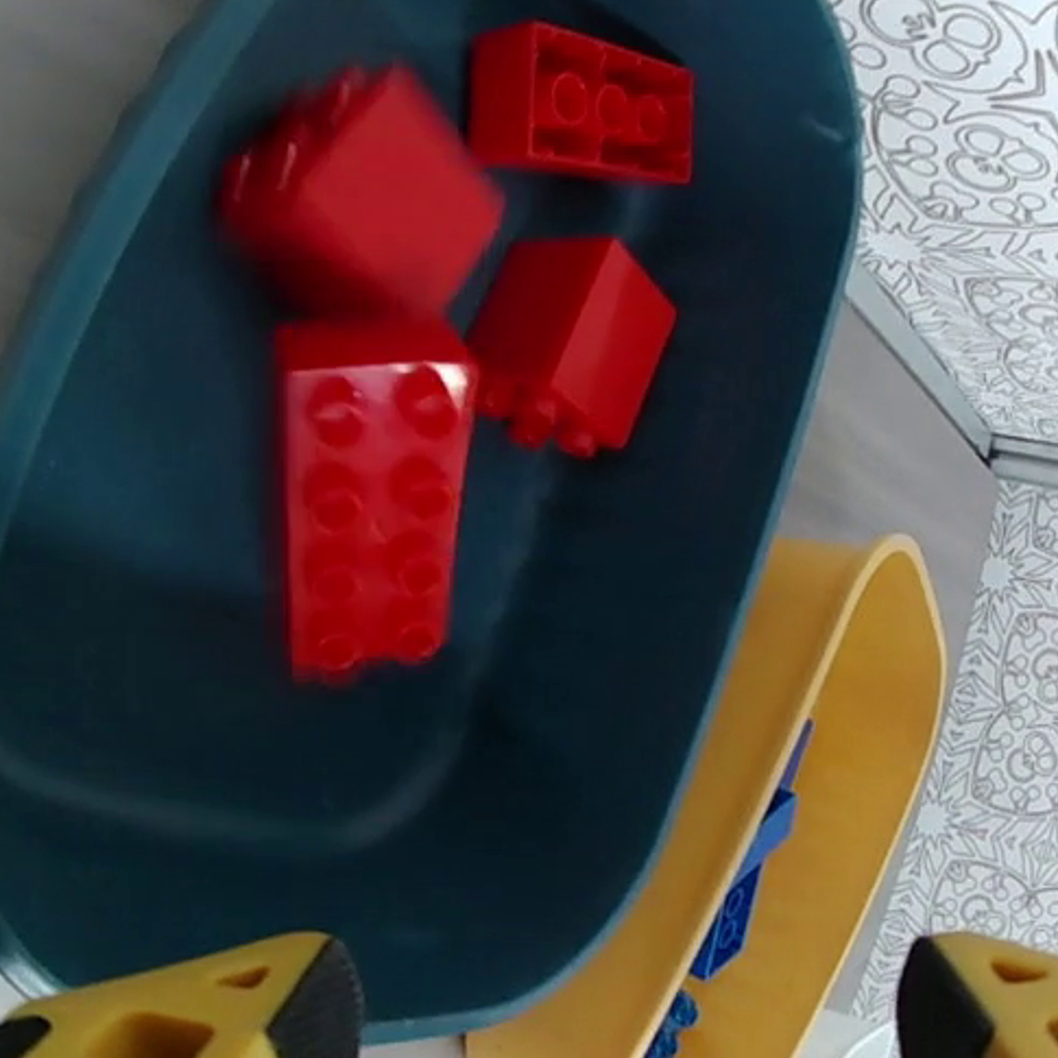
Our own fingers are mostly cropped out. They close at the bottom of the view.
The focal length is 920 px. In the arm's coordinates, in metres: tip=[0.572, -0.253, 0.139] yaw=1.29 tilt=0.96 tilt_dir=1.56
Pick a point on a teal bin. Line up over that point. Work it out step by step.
Teal bin: at (136, 784)
Going straight down, the gripper lands at: (114, 725)
Error right in the picture ≈ 0.003 m
Error up in the picture ≈ -0.014 m
Picture right, in the arm's axes = (cos(yaw), sin(yaw)) = (cos(1.29), sin(1.29)) = (0.277, 0.961)
Picture up, in the arm's axes = (-sin(yaw), cos(yaw)) = (-0.961, 0.277)
Move = error right × picture right + error up × picture up = 0.003 × (0.277, 0.961) + (-0.014) × (-0.961, 0.277) = (0.014, -0.001) m
Target = tip + move = (0.572, -0.253) + (0.014, -0.001) = (0.586, -0.254) m
Distance to move = √(0.014² + (-0.001)²) = 0.014 m
Lined up already (within 0.02 m)? 0.014 < 0.02, so yes
